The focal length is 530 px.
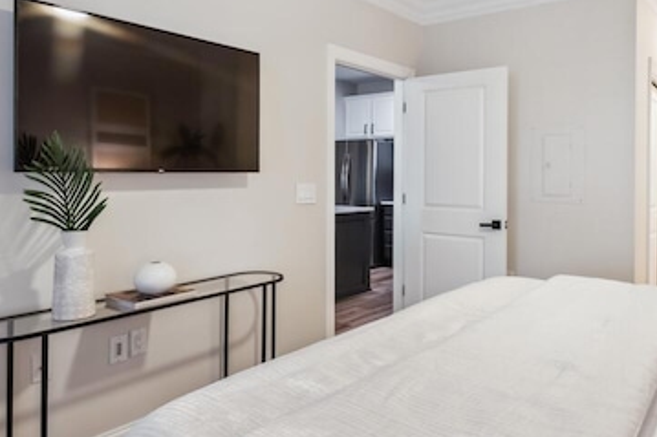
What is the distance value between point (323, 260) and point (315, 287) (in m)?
0.17

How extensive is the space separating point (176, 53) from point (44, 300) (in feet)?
3.73

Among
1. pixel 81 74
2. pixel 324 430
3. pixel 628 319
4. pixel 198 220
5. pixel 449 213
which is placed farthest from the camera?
pixel 449 213

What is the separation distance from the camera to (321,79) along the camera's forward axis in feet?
10.6

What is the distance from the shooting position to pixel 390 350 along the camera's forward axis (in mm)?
1610

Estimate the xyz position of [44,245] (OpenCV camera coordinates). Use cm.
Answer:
(-105, 9, 216)

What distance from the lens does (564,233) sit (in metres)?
3.40

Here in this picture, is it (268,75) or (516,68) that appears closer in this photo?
(268,75)

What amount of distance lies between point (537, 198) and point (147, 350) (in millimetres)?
2560

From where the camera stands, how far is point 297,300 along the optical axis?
3209 millimetres

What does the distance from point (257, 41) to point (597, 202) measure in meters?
2.34

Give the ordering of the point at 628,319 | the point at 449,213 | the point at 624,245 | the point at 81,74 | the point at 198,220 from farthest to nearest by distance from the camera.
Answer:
1. the point at 449,213
2. the point at 624,245
3. the point at 198,220
4. the point at 81,74
5. the point at 628,319

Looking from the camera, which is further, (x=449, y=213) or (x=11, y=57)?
(x=449, y=213)

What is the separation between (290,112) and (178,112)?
0.77 m

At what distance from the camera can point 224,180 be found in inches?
108

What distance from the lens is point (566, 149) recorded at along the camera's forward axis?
11.0 feet

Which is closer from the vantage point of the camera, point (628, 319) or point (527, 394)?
point (527, 394)

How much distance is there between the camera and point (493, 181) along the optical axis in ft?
11.5

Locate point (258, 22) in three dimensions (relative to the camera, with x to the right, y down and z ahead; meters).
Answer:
(-0.36, -1.07, 2.84)

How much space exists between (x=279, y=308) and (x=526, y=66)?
7.62 feet

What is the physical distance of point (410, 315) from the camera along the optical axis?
6.32 ft

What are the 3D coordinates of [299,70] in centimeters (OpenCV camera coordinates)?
(-16, -88, 308)

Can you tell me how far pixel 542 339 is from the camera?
62.4 inches
